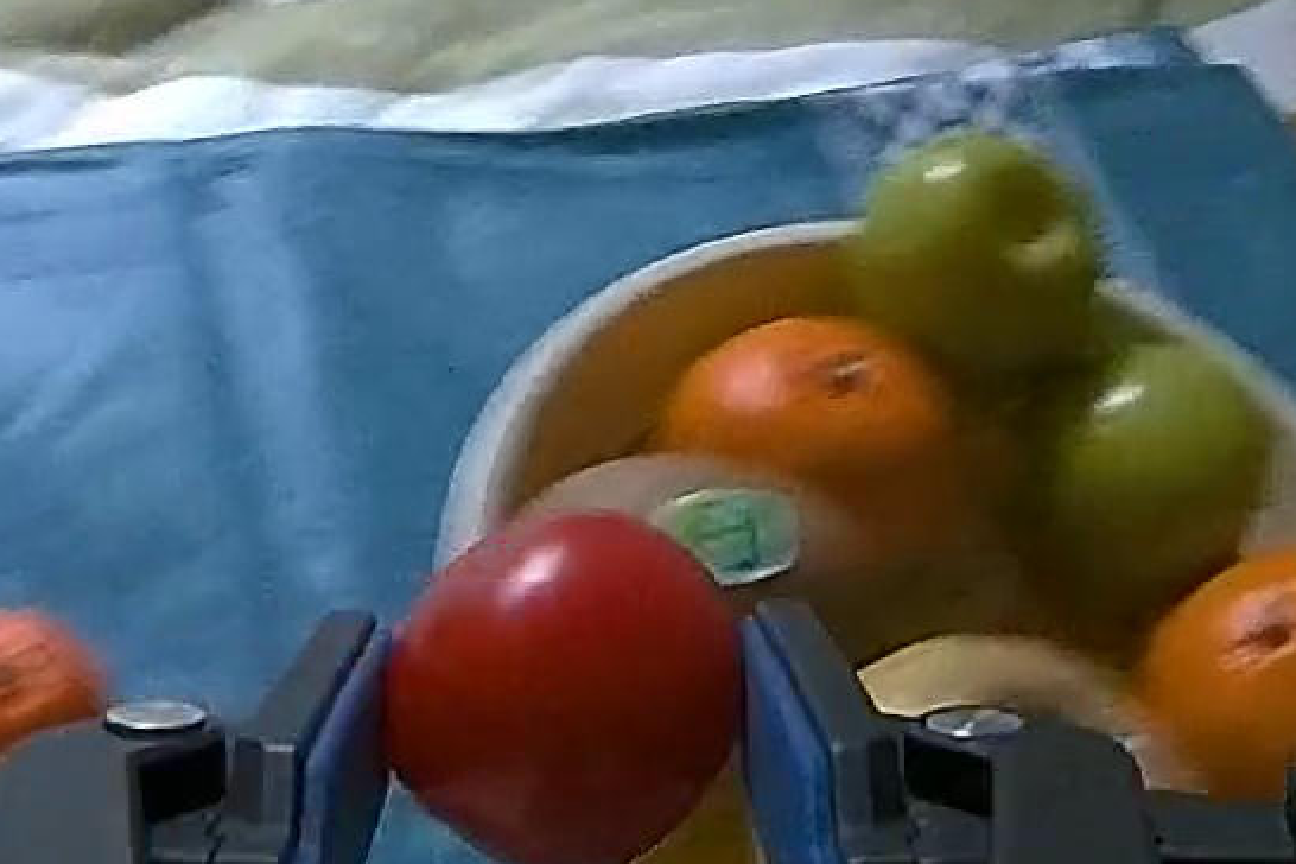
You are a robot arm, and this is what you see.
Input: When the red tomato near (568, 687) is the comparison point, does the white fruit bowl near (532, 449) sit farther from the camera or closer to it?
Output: farther
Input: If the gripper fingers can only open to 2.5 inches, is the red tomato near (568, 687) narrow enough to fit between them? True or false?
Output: true
